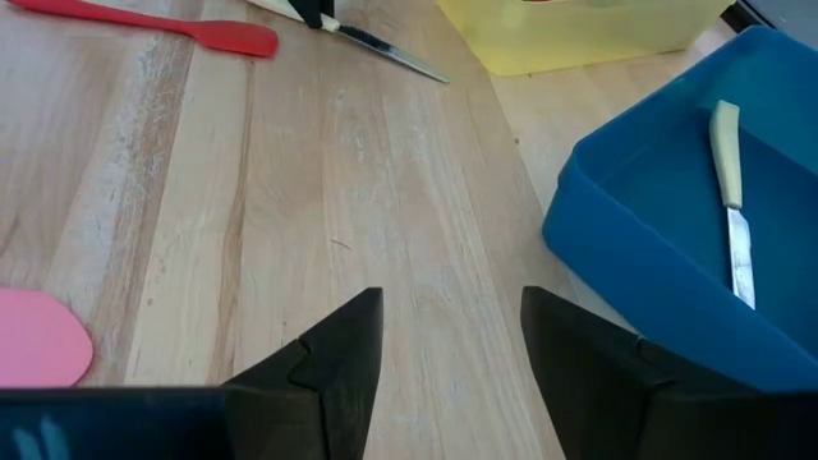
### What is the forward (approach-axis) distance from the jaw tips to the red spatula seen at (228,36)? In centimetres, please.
about 26.4 centimetres

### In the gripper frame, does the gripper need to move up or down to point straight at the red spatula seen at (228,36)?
up

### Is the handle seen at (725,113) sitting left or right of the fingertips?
right

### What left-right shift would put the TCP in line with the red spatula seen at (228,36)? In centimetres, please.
15.7 centimetres to the left

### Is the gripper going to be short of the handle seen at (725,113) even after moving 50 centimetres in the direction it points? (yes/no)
no

